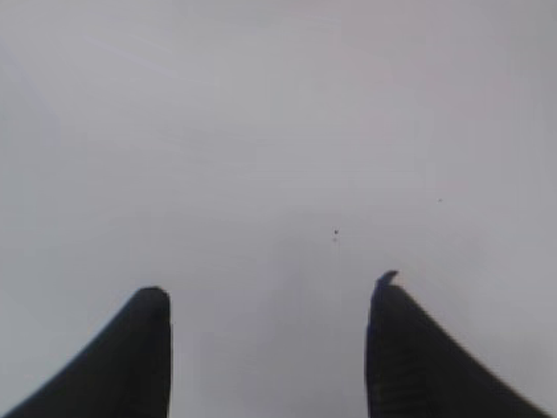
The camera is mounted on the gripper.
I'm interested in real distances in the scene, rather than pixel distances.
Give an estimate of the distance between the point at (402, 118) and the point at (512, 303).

Approximately 102 mm.

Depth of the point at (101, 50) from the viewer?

Depth: 282 mm.

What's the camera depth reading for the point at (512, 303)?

Maybe 317 mm.

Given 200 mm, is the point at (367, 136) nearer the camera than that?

No

